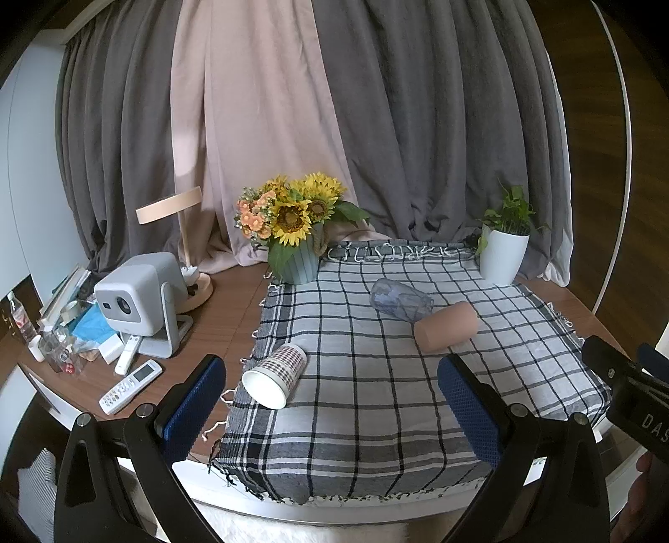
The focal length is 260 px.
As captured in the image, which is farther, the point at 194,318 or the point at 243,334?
the point at 194,318

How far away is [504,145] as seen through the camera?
0.517m

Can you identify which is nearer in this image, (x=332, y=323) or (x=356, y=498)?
(x=356, y=498)

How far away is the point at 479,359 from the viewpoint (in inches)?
15.58

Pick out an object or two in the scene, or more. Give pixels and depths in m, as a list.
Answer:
- patterned paper cup (276, 376): 0.332 m
- bare tabletop (234, 309): 0.592 m
- wooden lamp (170, 205): 0.462 m
- white projector (138, 297): 0.356 m
- checked cloth (376, 376): 0.395 m
- remote control (131, 386): 0.344 m

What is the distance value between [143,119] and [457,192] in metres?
0.977

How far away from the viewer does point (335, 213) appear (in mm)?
655

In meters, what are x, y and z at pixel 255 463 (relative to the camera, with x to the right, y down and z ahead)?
(-0.100, 0.236, 0.264)

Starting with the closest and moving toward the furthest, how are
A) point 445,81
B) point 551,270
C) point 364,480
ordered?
point 364,480, point 445,81, point 551,270

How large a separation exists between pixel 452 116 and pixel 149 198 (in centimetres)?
91.7

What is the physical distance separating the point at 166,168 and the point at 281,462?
84.8cm

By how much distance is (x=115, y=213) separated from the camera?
2.131 feet

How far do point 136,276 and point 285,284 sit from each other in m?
0.381

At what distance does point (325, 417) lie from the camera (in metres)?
0.334

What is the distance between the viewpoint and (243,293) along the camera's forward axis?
652 mm

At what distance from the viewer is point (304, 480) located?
26.4 cm

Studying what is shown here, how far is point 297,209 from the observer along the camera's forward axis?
0.502m

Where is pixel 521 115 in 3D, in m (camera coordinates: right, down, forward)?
(0.534, -0.473, 0.453)
